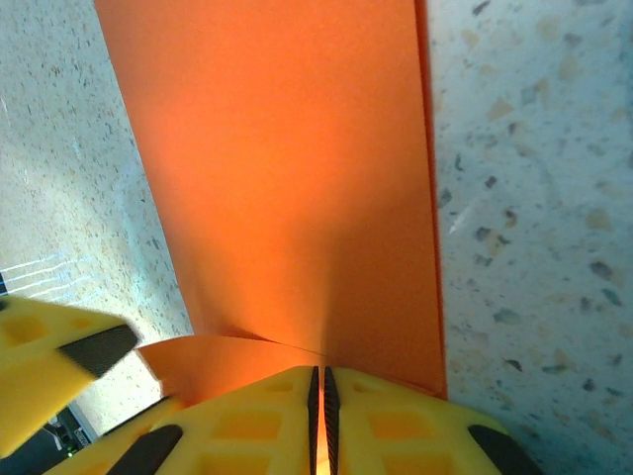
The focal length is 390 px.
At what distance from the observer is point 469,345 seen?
66 millimetres

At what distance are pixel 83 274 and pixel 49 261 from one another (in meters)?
0.084

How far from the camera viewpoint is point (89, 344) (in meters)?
0.121

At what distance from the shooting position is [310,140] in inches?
2.96

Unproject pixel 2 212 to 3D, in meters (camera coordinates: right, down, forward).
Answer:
(-0.312, -0.029, 0.379)

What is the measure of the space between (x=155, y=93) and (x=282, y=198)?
57 mm

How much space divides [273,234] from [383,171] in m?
0.035

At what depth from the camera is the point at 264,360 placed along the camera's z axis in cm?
10.9

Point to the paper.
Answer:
(288, 189)

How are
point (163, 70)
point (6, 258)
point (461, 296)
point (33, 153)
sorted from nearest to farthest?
point (461, 296)
point (163, 70)
point (33, 153)
point (6, 258)

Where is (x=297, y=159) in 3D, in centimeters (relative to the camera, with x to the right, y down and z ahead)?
(-0.4, -1.7, 7.9)

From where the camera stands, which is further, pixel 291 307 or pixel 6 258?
pixel 6 258

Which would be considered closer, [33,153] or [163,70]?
[163,70]

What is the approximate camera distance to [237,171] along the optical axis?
0.094m

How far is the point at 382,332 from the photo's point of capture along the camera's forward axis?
7.7 centimetres

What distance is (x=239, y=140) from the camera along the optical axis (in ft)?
0.296

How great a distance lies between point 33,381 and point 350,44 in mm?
124

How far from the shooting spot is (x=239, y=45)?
8.1cm
